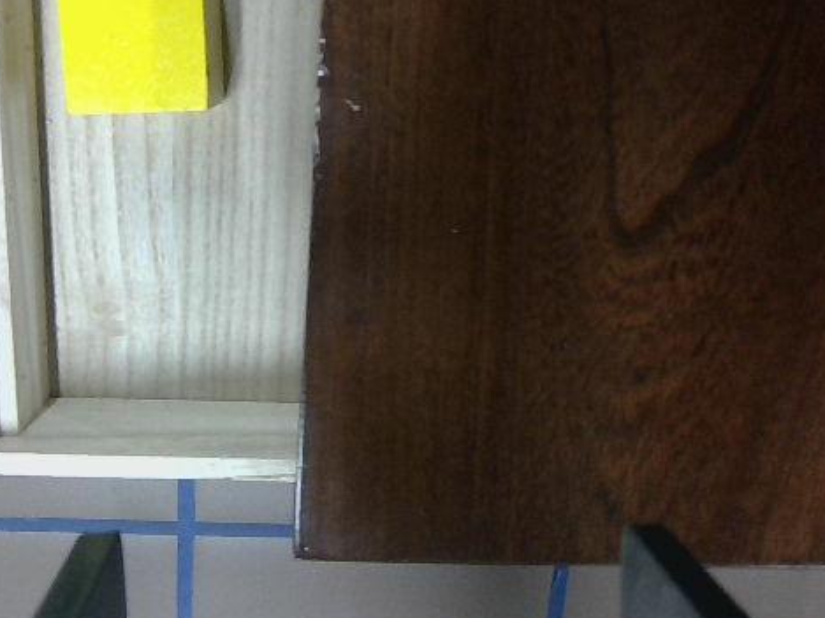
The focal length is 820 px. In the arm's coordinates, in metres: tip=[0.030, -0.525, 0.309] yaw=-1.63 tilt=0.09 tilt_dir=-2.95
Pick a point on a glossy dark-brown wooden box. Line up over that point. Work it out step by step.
Glossy dark-brown wooden box: pixel (581, 180)
Where the gripper would land: (337, 371)
Gap right in the picture ~ 0.075 m
Gap up in the picture ~ 0.060 m
Picture right, in the arm's axes = (cos(yaw), sin(yaw)) = (cos(-1.63), sin(-1.63)) = (-0.059, -0.998)
Picture up, in the arm's axes = (-sin(yaw), cos(yaw)) = (0.998, -0.059)
Move = gap right * picture right + gap up * picture up = 0.075 * (-0.059, -0.998) + 0.060 * (0.998, -0.059) = (0.055, -0.078) m
Goal = tip + move = (0.030, -0.525) + (0.055, -0.078) = (0.085, -0.603) m
Length of the move = sqrt(0.055**2 + (-0.078)**2) = 0.095 m
Lined up before moving (within 0.02 m)? 0.095 >= 0.02, so no
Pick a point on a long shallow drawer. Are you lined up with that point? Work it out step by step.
Long shallow drawer: pixel (178, 286)
Where the gripper would land: (337, 371)
Gap right in the picture ~ -0.063 m
Gap up in the picture ~ 0.008 m
Picture right, in the arm's axes = (cos(yaw), sin(yaw)) = (cos(-1.63), sin(-1.63)) = (-0.059, -0.998)
Picture up, in the arm's axes = (-sin(yaw), cos(yaw)) = (0.998, -0.059)
Move = gap right * picture right + gap up * picture up = -0.063 * (-0.059, -0.998) + 0.008 * (0.998, -0.059) = (0.012, 0.062) m
Goal = tip + move = (0.030, -0.525) + (0.012, 0.062) = (0.042, -0.463) m
Length of the move = sqrt(0.012**2 + 0.062**2) = 0.063 m
Lined up (within 0.02 m)? 0.063 >= 0.02, so no
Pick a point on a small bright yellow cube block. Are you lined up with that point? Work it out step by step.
Small bright yellow cube block: pixel (138, 34)
Where the gripper would land: (337, 371)
Gap right in the picture ~ -0.063 m
Gap up in the picture ~ 0.107 m
Picture right, in the arm's axes = (cos(yaw), sin(yaw)) = (cos(-1.63), sin(-1.63)) = (-0.059, -0.998)
Picture up, in the arm's axes = (-sin(yaw), cos(yaw)) = (0.998, -0.059)
Move = gap right * picture right + gap up * picture up = -0.063 * (-0.059, -0.998) + 0.107 * (0.998, -0.059) = (0.111, 0.057) m
Goal = tip + move = (0.030, -0.525) + (0.111, 0.057) = (0.141, -0.468) m
Length of the move = sqrt(0.111**2 + 0.057**2) = 0.125 m
Lined up (within 0.02 m)? 0.125 >= 0.02, so no
